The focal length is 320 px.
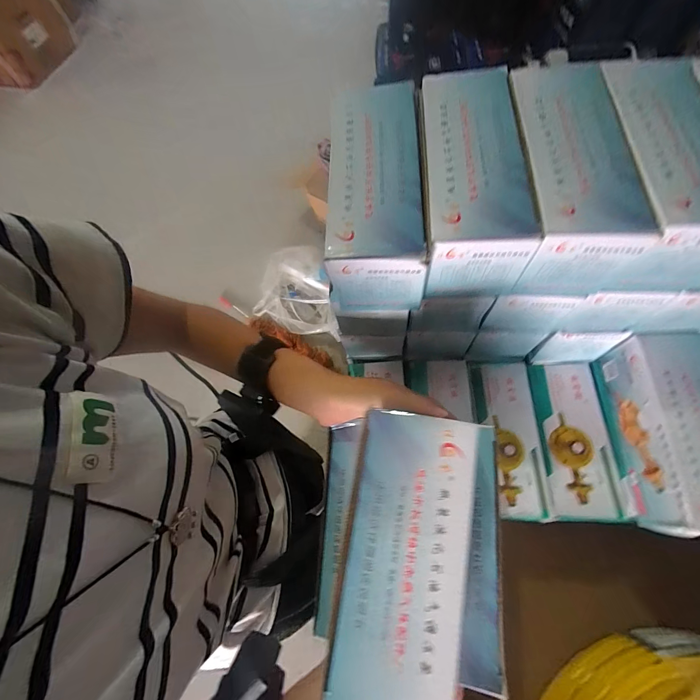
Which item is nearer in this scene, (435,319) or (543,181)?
(543,181)

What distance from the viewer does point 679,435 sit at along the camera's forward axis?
30.8 cm

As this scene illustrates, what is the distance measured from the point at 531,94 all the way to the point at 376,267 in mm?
206

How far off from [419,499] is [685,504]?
270mm

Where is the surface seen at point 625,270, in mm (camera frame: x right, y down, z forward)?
(215, -62, 253)

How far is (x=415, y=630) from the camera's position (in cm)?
19.4

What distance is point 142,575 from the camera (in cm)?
18.7

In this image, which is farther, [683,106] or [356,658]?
[683,106]

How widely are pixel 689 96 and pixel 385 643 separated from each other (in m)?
0.46

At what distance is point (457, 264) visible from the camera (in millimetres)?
250

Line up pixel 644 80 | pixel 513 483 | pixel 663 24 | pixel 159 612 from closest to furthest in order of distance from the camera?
pixel 159 612
pixel 644 80
pixel 513 483
pixel 663 24

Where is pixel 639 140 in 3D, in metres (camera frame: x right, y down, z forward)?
(0.220, -0.159, 0.247)

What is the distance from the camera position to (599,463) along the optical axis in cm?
36.8

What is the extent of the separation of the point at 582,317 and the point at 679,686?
0.39m

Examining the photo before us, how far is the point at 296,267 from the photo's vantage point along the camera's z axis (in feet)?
5.02

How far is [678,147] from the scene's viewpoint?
24.0cm

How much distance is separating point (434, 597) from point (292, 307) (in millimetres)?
1446

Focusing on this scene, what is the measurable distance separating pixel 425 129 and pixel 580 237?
156 millimetres

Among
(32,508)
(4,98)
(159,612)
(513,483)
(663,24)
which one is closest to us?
(32,508)

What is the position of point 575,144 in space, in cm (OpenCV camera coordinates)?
(17.3, -15.7, 24.9)

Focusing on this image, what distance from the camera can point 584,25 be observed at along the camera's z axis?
1.657 feet

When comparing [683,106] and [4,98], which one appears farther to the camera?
[4,98]

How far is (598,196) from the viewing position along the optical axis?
0.754 feet
